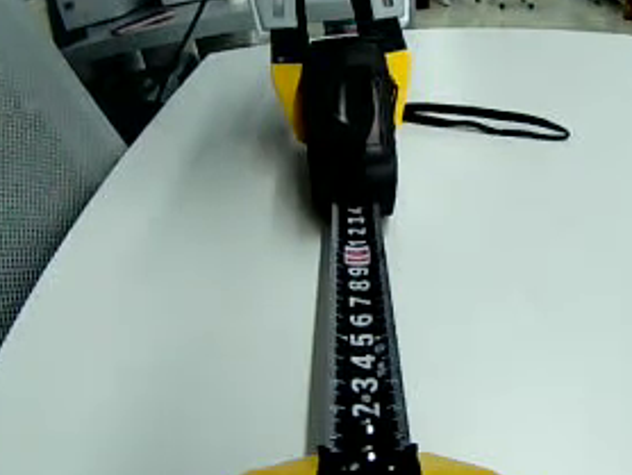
Say the depth of the surface at (255, 387). Measure in centimeters. Round it. Tell me briefly.
=> Looks like 18cm.
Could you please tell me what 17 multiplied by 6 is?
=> 17 multiplied by 6 is 102.
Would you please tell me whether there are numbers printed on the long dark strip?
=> Yes, there are pale numbers printed along the dark strip.
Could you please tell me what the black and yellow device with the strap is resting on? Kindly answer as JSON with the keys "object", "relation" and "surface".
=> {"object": "black and yellow tape measure", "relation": "on", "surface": "white table"}
Tell me if the point at (360, 326) is nearer to the camera than 32cm. Answer yes or no.
=> Yes
Identify the one closer to the camera: the surface at (433, 185) or the surface at (285, 421). Answer in a sentence.
=> The surface at (285, 421) is closer to the camera.
Which sits closer to the camera, the surface at (64, 328) or the surface at (73, 435), in this frame? Tell me briefly.
=> The surface at (73, 435), by the look of it.
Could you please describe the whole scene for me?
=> A black and yellow tape measure with a black wrist strap sits on a white table, with its black, numbered tape pulled out toward the camera. Yellow and black gripper parts show at the bottom edge, where the end of the tape is. A grey mesh surface is visible on the left, and some blurry equipment is in the background.
